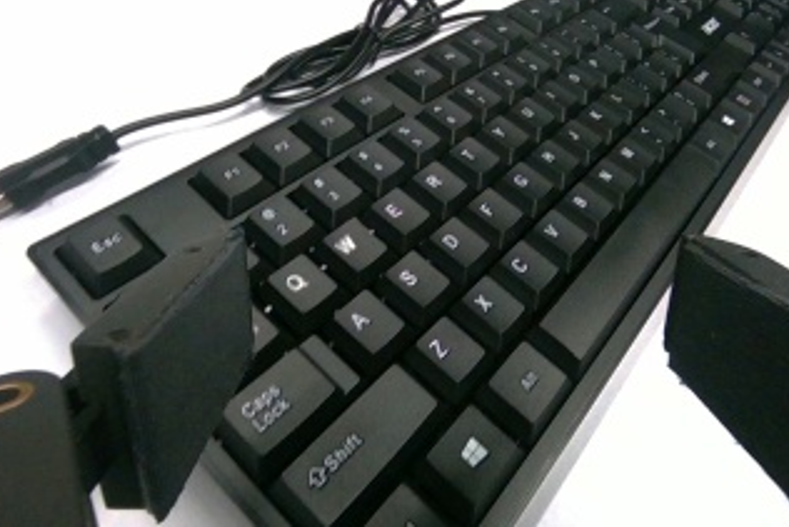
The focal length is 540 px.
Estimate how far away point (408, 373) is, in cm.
13.2
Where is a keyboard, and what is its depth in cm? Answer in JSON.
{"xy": [465, 203], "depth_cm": 17.5}
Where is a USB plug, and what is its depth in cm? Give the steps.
Position in the image: (36, 178)
Edge pixels: (28, 160), (46, 196)
Span in pixels = sqrt((46 - 28)^2 + (196 - 160)^2) = 40 px
True span: about 1.2 cm
Depth = focal length * true span / span in pixels = 540 * 1.2 / 40 = 16.2 cm
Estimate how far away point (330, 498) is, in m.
0.11
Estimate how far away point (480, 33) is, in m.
0.24
